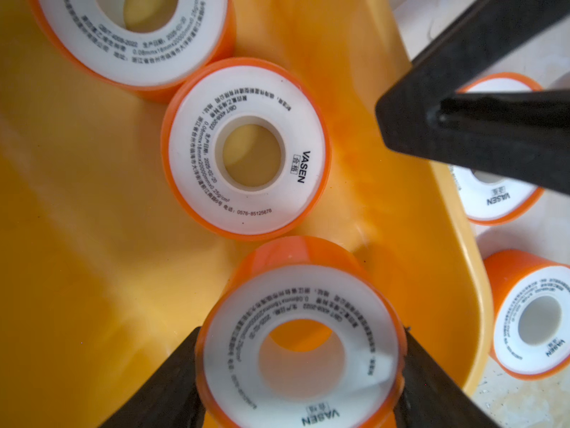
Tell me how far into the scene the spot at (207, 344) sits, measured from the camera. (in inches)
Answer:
2.8
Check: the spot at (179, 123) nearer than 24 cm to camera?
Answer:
yes
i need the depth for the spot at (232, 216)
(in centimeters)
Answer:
10.6
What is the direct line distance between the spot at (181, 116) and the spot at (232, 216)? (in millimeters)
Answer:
43
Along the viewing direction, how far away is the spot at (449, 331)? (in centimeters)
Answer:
9.6
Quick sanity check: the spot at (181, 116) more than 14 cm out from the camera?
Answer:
no
